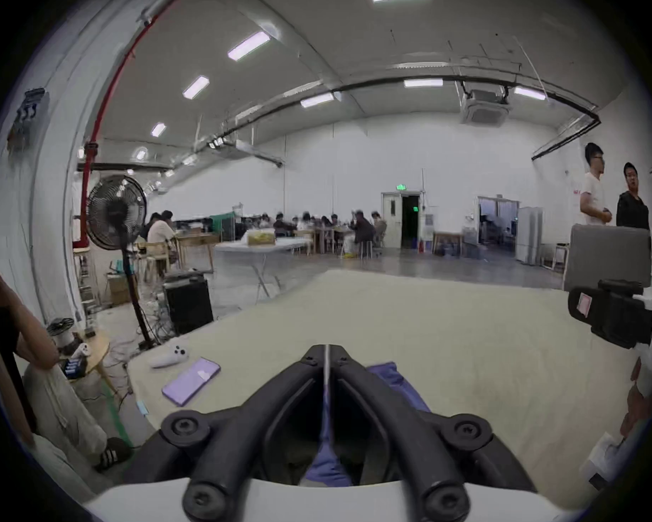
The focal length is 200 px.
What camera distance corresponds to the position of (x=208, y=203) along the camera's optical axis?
30.930 feet

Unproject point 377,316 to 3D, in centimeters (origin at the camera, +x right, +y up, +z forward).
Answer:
(20.2, -21.9, 76.5)

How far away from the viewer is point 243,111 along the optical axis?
552.4 centimetres

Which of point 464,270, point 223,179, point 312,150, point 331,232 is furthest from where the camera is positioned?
point 223,179

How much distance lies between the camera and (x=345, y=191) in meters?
7.61

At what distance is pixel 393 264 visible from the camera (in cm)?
468.3

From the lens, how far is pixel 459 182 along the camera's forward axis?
571.9cm

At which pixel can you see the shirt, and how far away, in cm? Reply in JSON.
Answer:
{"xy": [393, 378], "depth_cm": 39.4}

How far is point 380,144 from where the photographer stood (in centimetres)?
668.2

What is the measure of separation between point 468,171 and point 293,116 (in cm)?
688.2

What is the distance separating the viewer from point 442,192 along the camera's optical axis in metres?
6.08

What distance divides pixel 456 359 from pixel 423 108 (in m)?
8.33

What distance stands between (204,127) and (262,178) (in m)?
3.88

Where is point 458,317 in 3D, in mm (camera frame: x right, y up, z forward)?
(544, -230, 693)

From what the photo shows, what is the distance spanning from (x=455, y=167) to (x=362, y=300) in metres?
7.34

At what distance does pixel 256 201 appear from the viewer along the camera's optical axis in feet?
31.35

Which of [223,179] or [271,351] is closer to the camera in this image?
[271,351]

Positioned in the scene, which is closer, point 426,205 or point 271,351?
point 271,351
